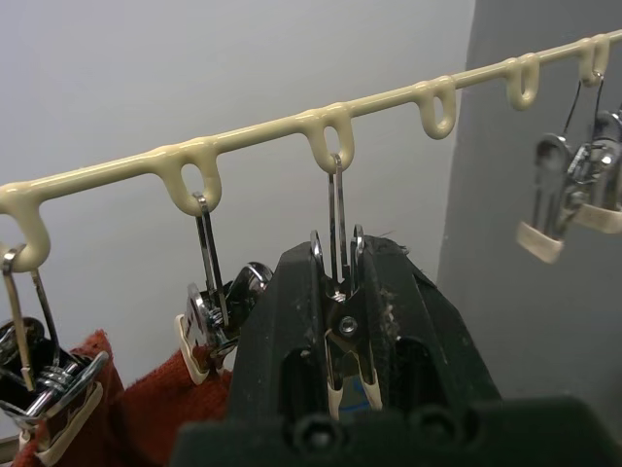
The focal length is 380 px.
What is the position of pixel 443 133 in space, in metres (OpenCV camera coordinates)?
(0.048, -0.036, 0.142)

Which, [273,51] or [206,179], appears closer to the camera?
[206,179]

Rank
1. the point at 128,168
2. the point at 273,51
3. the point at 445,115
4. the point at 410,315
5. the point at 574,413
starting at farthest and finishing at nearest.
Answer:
the point at 273,51 → the point at 445,115 → the point at 128,168 → the point at 410,315 → the point at 574,413

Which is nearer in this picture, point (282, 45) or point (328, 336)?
point (328, 336)

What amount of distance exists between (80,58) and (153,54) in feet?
0.389

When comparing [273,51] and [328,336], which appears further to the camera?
[273,51]

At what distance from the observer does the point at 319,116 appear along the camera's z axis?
0.121 metres

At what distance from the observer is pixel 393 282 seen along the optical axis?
7.9cm

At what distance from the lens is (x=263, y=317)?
0.240ft

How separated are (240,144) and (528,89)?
0.131 meters

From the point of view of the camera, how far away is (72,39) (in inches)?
24.85

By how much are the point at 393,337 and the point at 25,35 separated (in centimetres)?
80.0

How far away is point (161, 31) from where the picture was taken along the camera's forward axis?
66.6 centimetres

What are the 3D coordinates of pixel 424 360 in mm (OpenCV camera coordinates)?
(19, 22, 64)

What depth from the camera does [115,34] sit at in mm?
647

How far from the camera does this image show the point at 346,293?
9.3cm

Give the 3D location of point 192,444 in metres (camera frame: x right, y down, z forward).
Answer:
(-0.016, 0.028, 0.050)

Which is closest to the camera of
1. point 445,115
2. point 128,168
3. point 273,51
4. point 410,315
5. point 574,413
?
point 574,413

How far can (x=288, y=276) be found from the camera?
0.271ft

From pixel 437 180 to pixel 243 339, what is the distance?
914mm

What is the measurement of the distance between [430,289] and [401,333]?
0.017 m

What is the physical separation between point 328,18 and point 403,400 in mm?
793

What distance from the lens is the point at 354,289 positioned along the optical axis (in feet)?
0.302
